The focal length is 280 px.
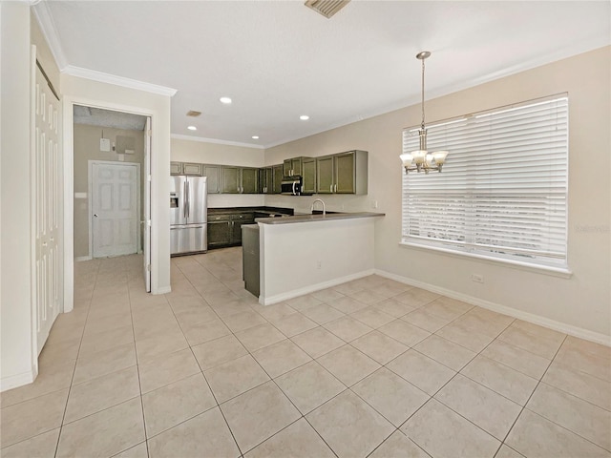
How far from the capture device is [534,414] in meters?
1.77

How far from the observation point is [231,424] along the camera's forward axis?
1658 millimetres

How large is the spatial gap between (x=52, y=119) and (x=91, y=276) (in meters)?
2.82

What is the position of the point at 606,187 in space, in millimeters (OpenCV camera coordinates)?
(2775, -383, 2564)

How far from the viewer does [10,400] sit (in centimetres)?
181

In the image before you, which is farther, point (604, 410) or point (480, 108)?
point (480, 108)

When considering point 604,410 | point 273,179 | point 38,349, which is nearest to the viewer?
point 604,410

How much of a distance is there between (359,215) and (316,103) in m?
1.85

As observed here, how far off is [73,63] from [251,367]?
364 cm

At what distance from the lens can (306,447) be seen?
151cm

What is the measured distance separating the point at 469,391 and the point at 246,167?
6.77 m

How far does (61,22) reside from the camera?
235 centimetres

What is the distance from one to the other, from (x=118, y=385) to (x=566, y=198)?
169 inches

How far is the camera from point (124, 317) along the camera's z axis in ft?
10.1

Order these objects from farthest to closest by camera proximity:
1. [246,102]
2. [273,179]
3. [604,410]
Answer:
[273,179], [246,102], [604,410]

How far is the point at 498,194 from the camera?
3.30m

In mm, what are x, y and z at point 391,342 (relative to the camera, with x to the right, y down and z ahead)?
(810, 1061, 2611)

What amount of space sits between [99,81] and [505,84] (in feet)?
15.4

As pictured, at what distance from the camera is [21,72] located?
1.90 metres

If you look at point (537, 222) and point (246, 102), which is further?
point (246, 102)

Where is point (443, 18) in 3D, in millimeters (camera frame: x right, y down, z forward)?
(1119, -1707, 2258)

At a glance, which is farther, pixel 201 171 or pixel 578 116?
pixel 201 171

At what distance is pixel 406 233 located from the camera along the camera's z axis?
4.37 meters
